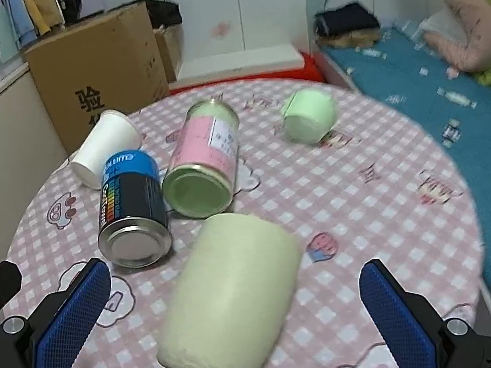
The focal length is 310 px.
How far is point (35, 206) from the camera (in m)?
0.380
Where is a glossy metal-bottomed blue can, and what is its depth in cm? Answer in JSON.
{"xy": [132, 208], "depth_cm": 24.9}
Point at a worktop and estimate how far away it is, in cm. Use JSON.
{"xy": [358, 200], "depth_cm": 29.3}
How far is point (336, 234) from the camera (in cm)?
26.8
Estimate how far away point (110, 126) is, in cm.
37.8
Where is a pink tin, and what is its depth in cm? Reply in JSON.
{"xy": [205, 163], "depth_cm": 28.0}
